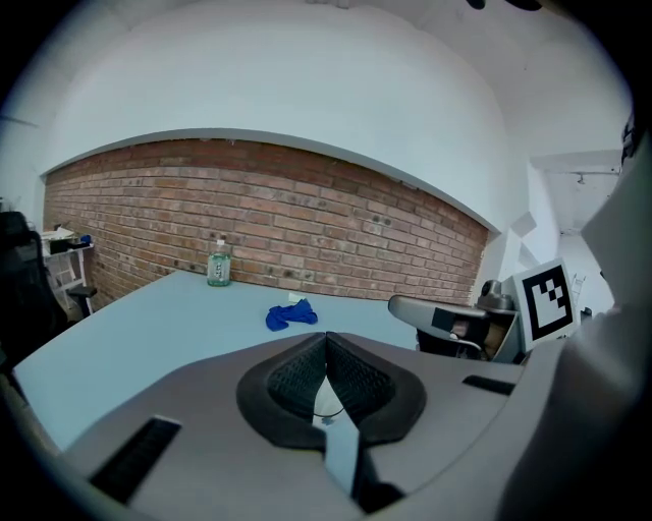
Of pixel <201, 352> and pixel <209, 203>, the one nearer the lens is pixel <201, 352>.
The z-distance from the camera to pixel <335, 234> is 77.1 centimetres.
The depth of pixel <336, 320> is 60.1 centimetres.
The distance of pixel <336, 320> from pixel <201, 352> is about 47.5 centimetres.
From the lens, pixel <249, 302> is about 57.7 centimetres away.
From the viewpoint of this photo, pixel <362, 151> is 57.3 centimetres away.
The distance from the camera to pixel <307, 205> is 71.8 centimetres.
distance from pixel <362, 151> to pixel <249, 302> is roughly 79.7 centimetres
